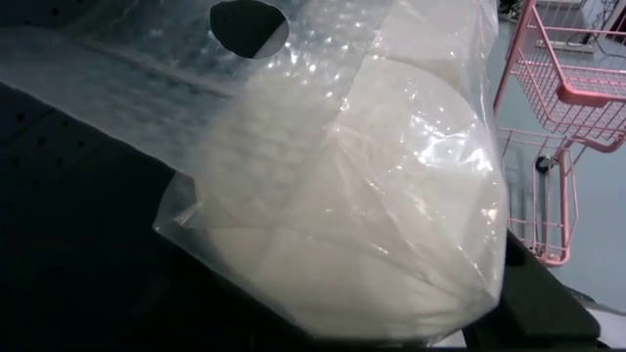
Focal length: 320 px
Distance from camera: which is greater, point (571, 54) or point (65, 236)? Answer: That's point (571, 54).
Let me check the distance from point (65, 236) to point (517, 157). A rough figure will do. Answer: Around 65in, point to point.
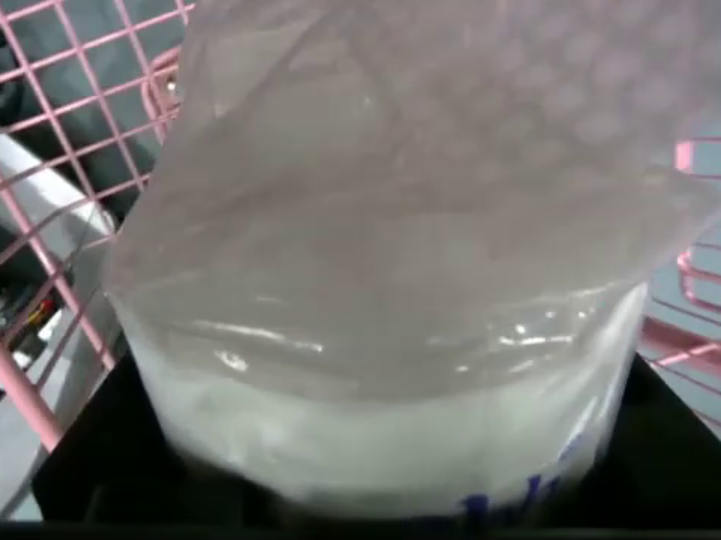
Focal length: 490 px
Let me check the distance from point (2, 473) to point (83, 227). A rough figure will do. Answer: Around 15in, point to point.
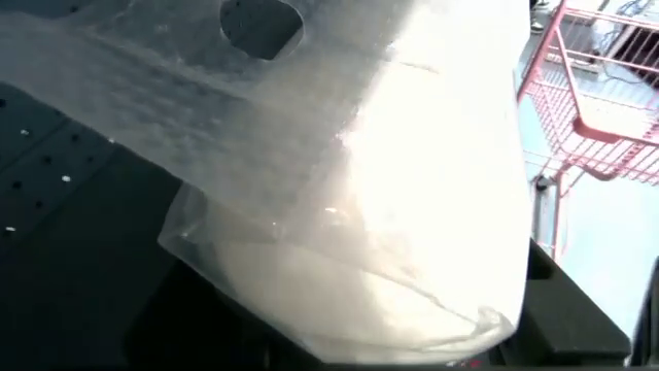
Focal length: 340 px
Let me check the distance from point (632, 199) to point (82, 132). A rough figure will do. Answer: Around 74in, point to point.
